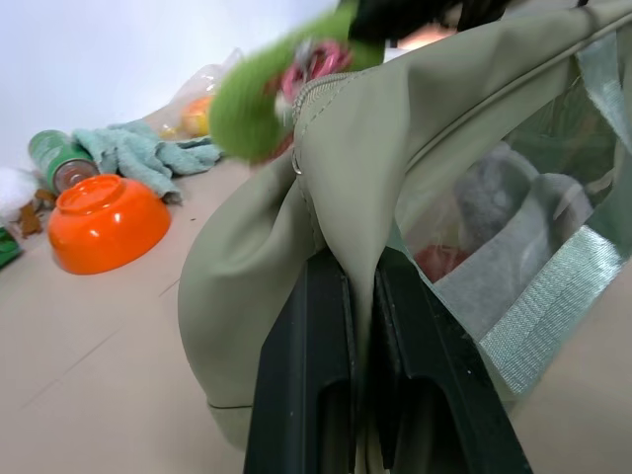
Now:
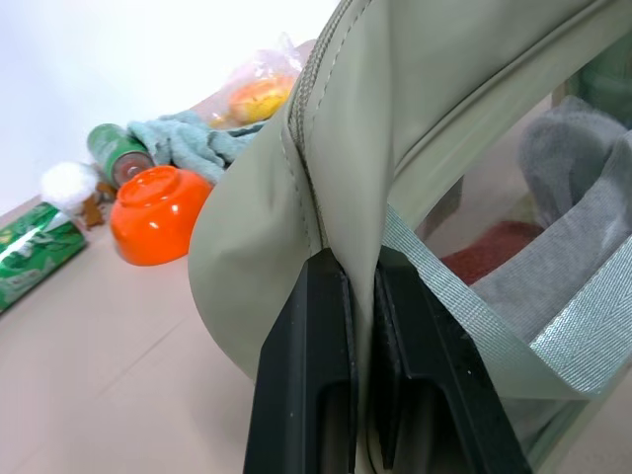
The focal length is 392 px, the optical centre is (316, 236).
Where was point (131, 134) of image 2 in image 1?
[76, 142]
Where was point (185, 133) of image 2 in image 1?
[132, 143]
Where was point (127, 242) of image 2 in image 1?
[65, 250]
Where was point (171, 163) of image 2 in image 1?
[117, 172]
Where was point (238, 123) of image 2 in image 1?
[189, 136]
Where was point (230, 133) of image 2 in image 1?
[179, 145]
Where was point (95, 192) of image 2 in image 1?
[33, 199]
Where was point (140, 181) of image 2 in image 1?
[82, 189]
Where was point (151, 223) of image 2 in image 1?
[91, 231]
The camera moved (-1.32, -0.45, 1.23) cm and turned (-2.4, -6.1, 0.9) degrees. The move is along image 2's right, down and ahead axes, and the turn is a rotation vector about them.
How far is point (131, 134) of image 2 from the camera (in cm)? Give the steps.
In image 1: (76, 142)
Lens distortion: small
Without the rotation = (76, 142) rotated by (2.4, 6.1, -0.9) degrees = (126, 134)
Parallax in x = 126 − 131 = -5 px, too small to triangulate
Estimated depth ≈ 46.2 cm
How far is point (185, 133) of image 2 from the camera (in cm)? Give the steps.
In image 1: (132, 143)
Lens distortion: small
Without the rotation = (132, 143) rotated by (2.4, 6.1, -0.9) degrees = (178, 132)
Parallax in x = 178 − 185 = -7 px, too small to triangulate
Estimated depth ≈ 44.3 cm
